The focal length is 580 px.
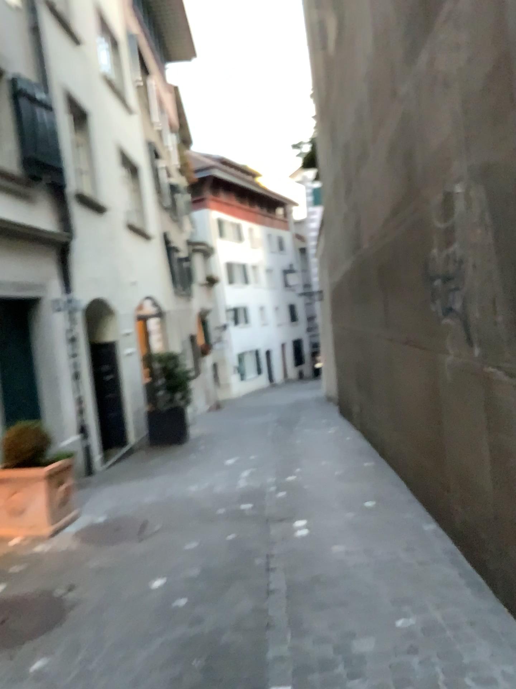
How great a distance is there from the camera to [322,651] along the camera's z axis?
101 inches

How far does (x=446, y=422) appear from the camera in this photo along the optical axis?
3.31 metres

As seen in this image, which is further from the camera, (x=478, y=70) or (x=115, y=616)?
(x=115, y=616)

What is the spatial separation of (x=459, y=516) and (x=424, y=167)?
1975mm

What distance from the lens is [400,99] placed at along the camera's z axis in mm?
3762

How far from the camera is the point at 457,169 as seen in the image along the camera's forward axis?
2709 mm

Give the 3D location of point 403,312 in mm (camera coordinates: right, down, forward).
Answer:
(1077, -182, 4258)

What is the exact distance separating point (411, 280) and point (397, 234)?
452 millimetres

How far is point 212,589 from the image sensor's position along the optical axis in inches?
131

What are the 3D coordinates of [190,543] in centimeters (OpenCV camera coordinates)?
(-47, 147, 412)

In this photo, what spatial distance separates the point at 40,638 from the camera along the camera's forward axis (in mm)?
2947

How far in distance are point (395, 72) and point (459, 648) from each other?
3.42 m

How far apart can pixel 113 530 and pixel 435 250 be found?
10.7ft

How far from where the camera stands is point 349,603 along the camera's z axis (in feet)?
9.71

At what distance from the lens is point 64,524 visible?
4.88 m

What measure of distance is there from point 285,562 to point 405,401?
155 cm

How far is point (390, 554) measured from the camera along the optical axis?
352cm

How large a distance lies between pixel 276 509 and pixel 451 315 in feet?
8.03

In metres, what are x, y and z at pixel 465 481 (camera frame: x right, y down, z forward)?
(1.10, 0.76, 3.05)
